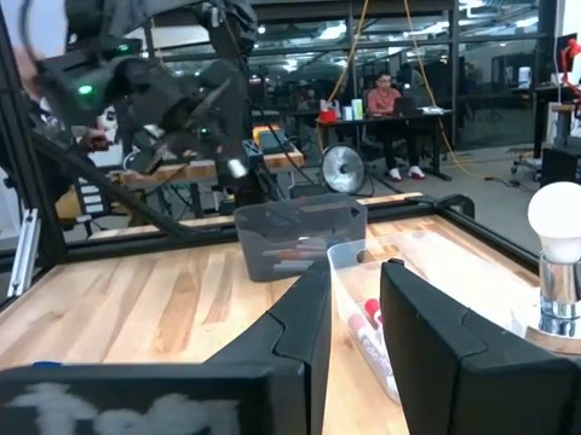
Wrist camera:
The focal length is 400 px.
the bulb near (562, 206) depth (from camera) = 35.8 centimeters.
the bulb near (562, 206) lateral displacement = 20.6 centimeters to the right.
